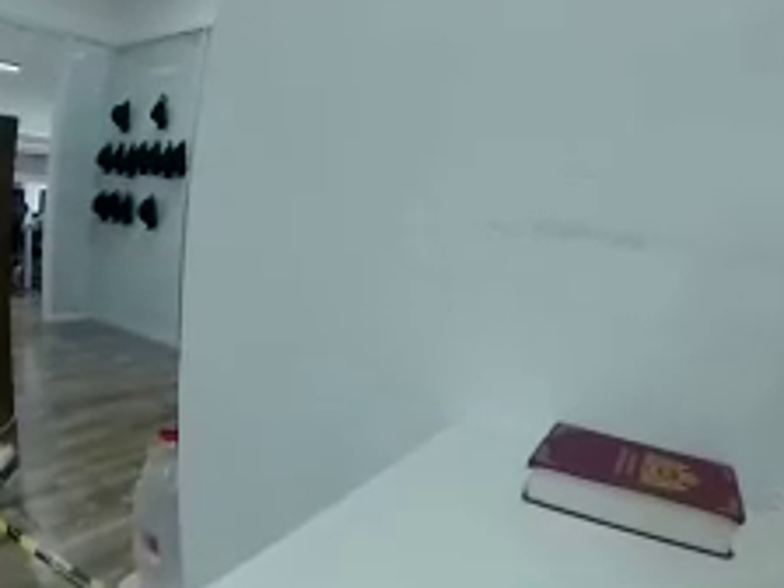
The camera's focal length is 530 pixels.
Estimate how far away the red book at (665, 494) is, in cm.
54.0
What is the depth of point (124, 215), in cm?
390.7
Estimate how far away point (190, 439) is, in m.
0.968
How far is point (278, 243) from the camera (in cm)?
81.9
